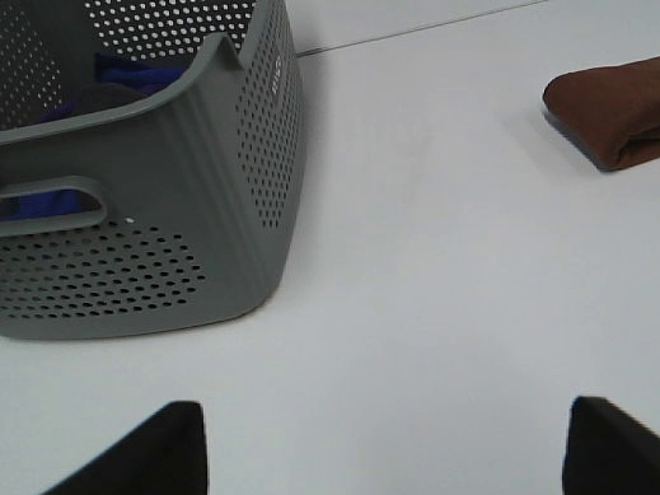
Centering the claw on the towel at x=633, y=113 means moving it 197 millimeters right and 18 millimeters up.
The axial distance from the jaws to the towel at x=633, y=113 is 394 millimeters.
